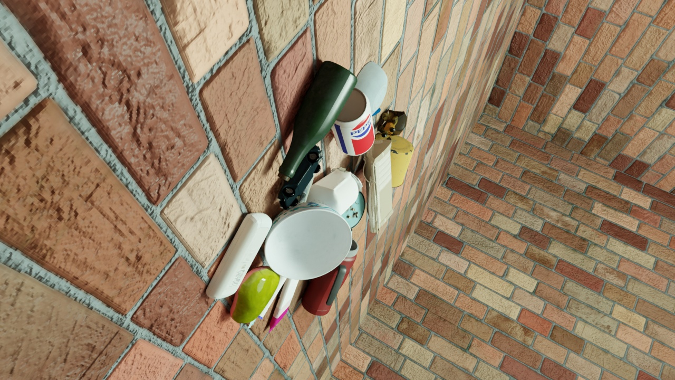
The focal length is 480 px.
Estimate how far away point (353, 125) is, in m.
0.768
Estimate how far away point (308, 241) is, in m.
0.769
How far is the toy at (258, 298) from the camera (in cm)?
79.6
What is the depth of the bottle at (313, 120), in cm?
67.8
